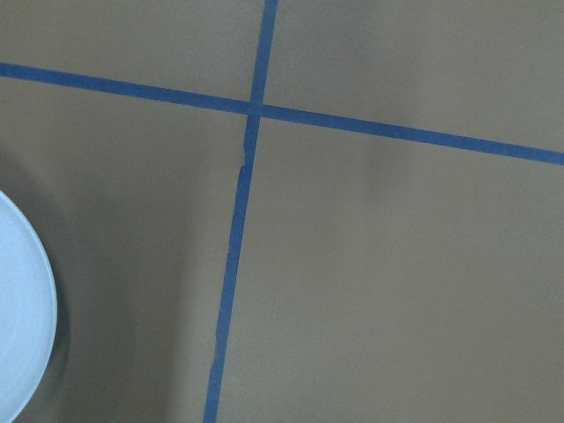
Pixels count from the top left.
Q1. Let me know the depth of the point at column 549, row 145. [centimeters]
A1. Roughly 33.6 centimetres

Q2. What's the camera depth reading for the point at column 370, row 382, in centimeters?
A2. Roughly 33.1 centimetres

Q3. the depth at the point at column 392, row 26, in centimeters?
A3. Roughly 32.3 centimetres

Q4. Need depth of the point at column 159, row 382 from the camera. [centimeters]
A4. Roughly 31.9 centimetres

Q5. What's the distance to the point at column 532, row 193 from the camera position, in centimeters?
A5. Roughly 33.6 centimetres

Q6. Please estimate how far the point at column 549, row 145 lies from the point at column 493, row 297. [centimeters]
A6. Roughly 13.4 centimetres

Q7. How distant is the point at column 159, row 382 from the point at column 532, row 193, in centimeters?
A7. Roughly 33.8 centimetres

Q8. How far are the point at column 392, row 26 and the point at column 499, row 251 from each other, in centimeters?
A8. Roughly 20.2 centimetres

